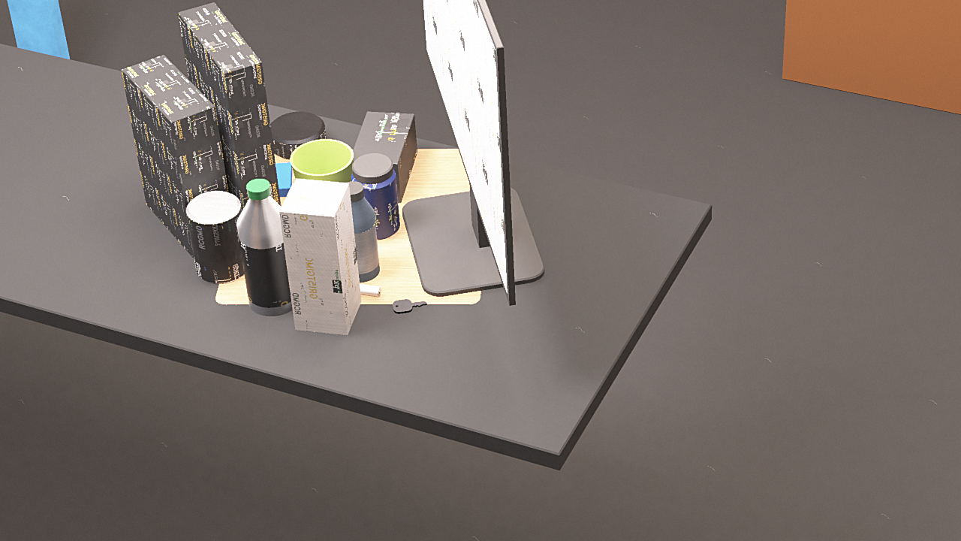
Q: Planning a pinch grasp: is the can at (215, 237) narrower than the 0.09ft finger gap? (Y/N)
A: N
